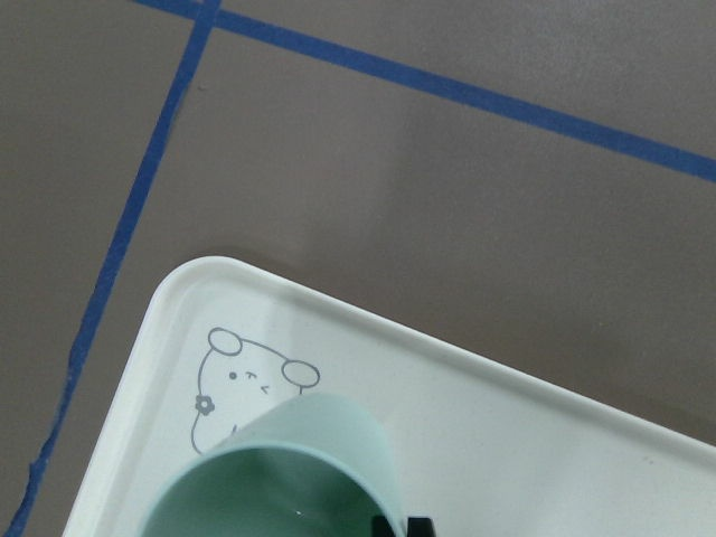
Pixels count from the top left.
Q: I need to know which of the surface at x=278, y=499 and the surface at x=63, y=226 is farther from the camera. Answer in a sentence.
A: The surface at x=63, y=226 is more distant.
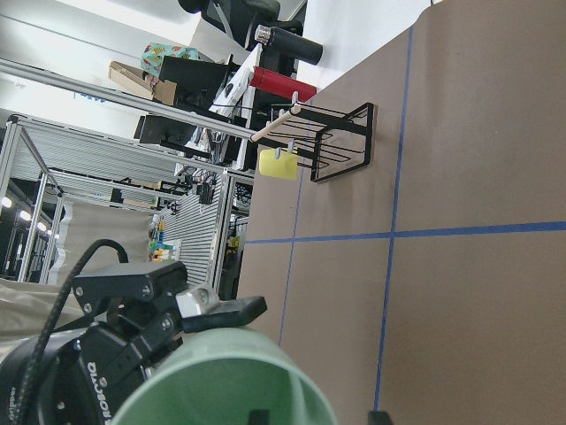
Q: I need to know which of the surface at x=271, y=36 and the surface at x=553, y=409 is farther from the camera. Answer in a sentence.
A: The surface at x=271, y=36 is more distant.
